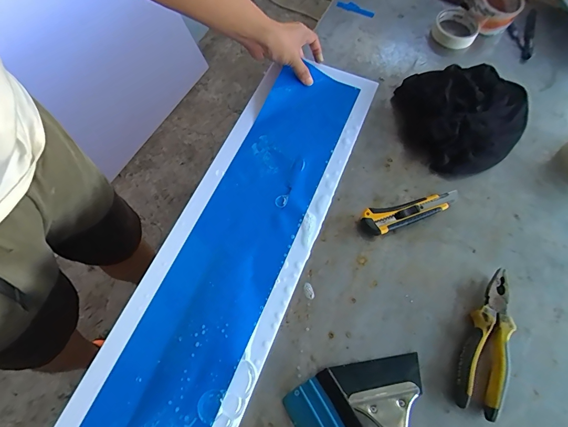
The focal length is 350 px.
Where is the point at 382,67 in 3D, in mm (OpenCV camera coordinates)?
(190, -280, 669)

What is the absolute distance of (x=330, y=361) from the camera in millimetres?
456

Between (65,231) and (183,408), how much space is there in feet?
1.152

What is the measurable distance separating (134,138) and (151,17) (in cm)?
53.1

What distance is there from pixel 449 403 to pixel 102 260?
650 millimetres

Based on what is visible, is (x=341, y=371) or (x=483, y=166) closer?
(x=341, y=371)

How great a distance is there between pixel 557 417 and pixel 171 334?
504mm

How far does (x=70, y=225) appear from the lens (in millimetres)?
576

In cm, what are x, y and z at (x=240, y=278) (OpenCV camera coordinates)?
(-6.1, 9.1, 48.9)

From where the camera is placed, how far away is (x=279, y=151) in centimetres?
58.1

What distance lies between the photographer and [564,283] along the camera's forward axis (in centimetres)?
50.9

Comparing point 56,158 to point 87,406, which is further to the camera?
point 56,158

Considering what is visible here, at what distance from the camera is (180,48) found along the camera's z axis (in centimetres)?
151.5

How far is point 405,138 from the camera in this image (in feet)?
2.013

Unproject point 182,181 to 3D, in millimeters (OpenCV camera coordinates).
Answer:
(-405, -127, 1396)

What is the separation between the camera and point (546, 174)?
0.587m

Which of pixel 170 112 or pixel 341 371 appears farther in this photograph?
pixel 170 112

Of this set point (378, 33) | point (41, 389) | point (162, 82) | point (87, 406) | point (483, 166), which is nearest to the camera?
point (87, 406)

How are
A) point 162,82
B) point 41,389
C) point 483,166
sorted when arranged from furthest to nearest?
point 162,82 → point 41,389 → point 483,166

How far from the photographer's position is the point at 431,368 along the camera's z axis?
1.501 feet

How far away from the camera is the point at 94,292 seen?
1215 millimetres

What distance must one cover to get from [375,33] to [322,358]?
2.034ft

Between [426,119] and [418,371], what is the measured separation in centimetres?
39.3
